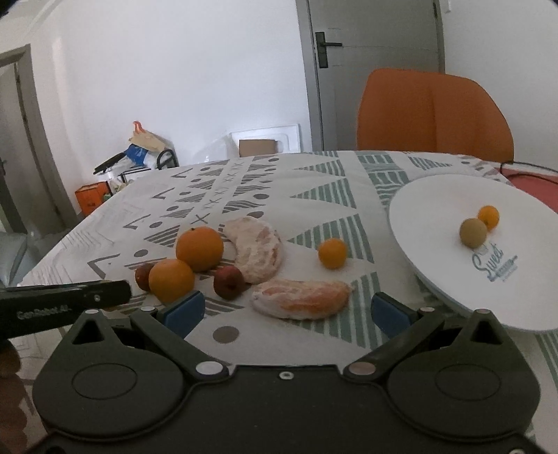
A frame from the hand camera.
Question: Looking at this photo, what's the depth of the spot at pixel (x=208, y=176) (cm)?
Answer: 41.6 centimeters

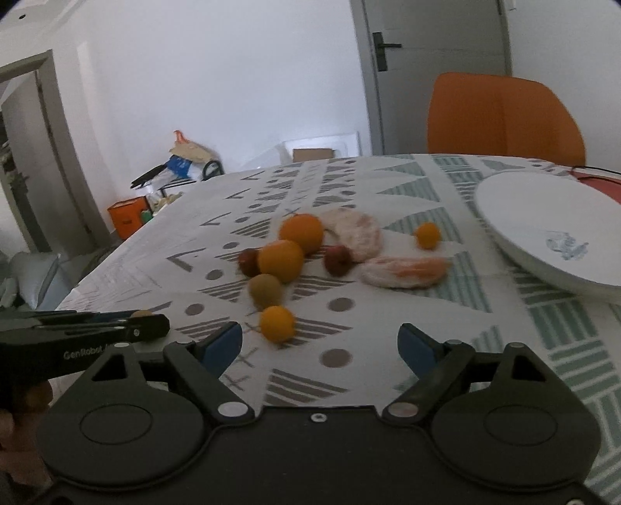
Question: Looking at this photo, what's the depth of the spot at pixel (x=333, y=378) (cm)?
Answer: 16.2 centimeters

